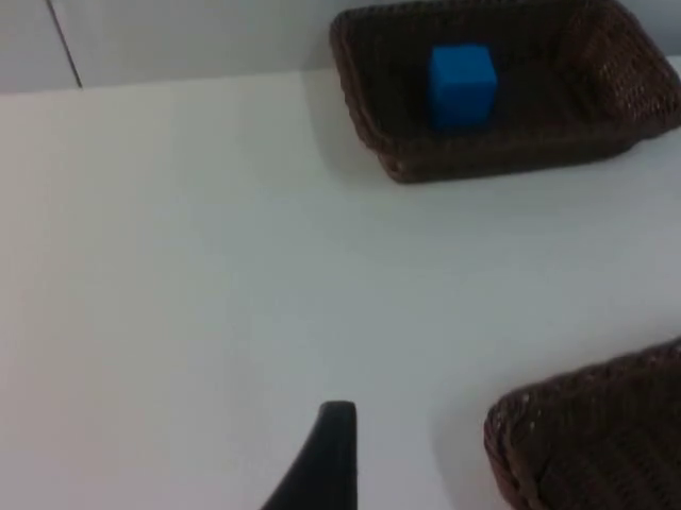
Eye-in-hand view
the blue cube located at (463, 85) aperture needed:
6 cm
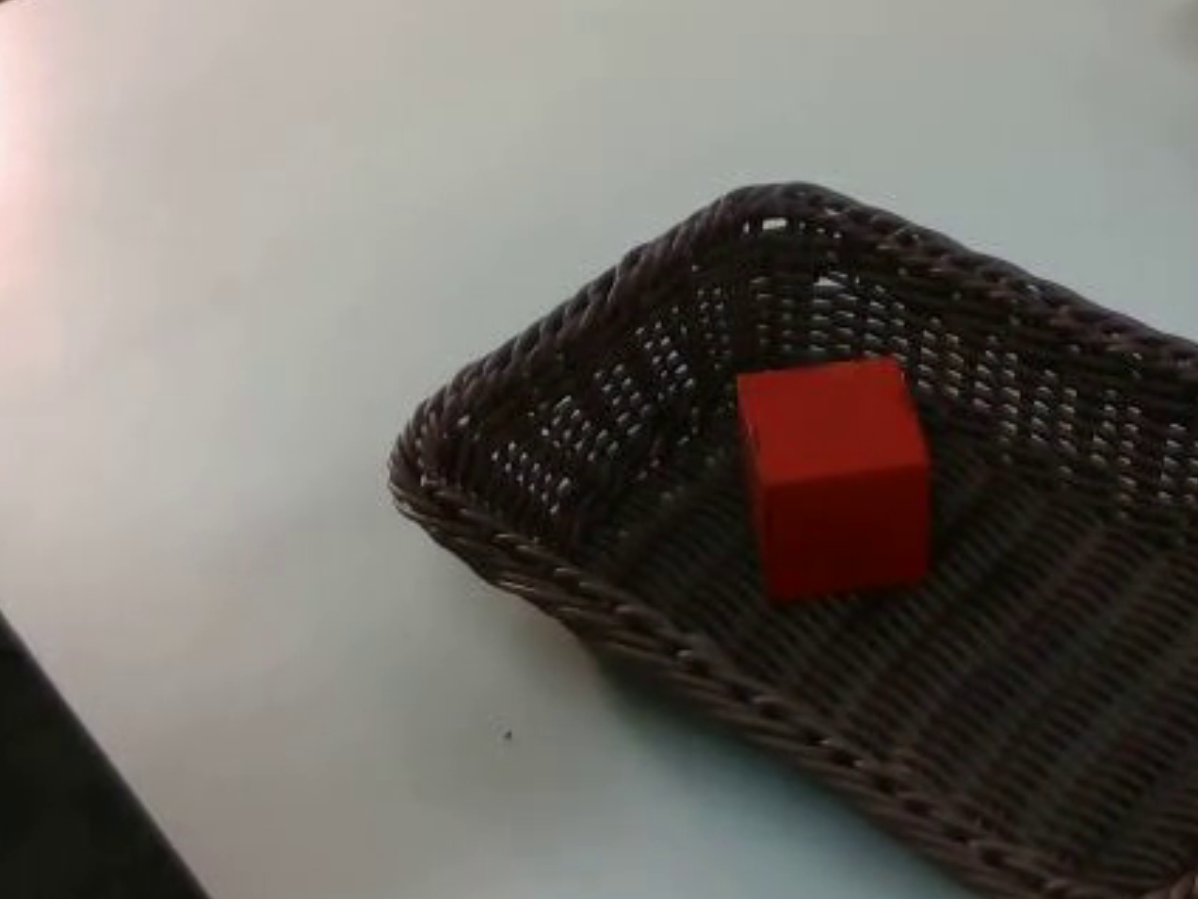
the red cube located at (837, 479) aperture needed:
5 cm
